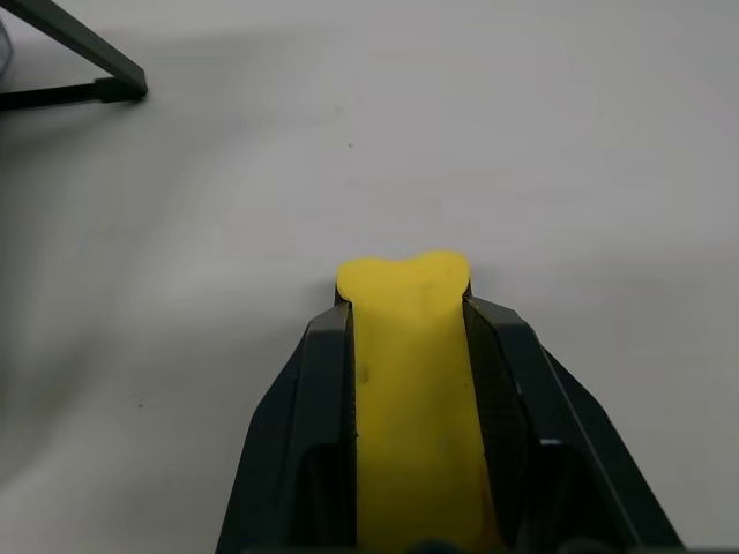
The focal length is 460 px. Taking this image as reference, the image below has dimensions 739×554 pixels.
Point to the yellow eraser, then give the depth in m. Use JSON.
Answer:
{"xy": [409, 381], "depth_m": 0.091}

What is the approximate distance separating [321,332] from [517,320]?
0.034 metres

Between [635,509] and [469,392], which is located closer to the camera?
[635,509]

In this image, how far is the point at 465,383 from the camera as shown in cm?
9.0

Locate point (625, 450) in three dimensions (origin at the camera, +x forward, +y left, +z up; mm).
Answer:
(61, -35, -24)

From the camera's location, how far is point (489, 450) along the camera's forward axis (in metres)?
0.077

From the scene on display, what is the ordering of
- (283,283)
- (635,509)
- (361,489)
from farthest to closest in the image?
(283,283)
(361,489)
(635,509)

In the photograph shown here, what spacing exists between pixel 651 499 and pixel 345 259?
0.084 meters

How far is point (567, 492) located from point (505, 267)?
2.61 inches

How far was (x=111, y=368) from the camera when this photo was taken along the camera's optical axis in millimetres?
102

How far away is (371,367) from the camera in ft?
0.304

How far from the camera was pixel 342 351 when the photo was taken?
73 millimetres

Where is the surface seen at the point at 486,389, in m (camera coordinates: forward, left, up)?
(0.079, -0.021, -0.020)

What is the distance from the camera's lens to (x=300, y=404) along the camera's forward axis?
65mm

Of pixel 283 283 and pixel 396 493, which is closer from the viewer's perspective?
pixel 396 493

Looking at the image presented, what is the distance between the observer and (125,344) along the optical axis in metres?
0.105

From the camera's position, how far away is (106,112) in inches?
6.26
